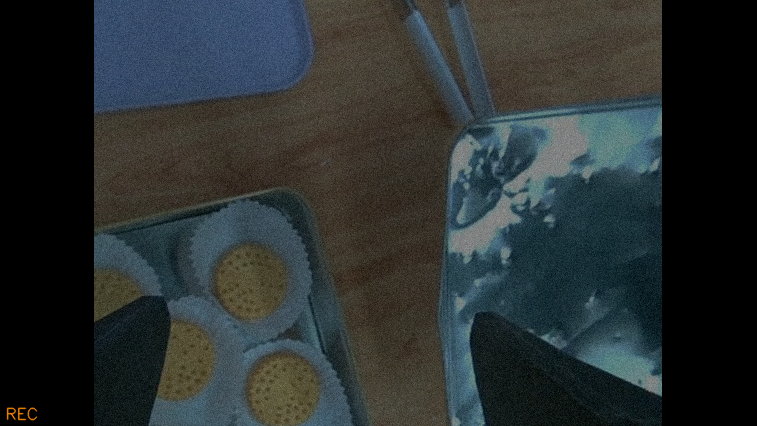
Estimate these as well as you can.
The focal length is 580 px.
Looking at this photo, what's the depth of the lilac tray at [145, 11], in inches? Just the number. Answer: 14.8
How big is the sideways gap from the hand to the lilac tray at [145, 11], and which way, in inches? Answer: left 4.7
